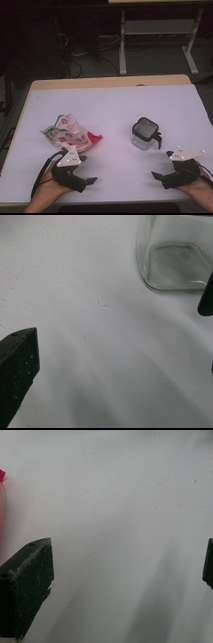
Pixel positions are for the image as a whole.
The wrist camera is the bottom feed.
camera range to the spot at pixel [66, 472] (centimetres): 18.3
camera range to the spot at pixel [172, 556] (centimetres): 13.8
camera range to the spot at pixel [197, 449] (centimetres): 21.0
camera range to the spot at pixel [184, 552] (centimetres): 14.0
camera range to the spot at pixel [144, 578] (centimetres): 12.9
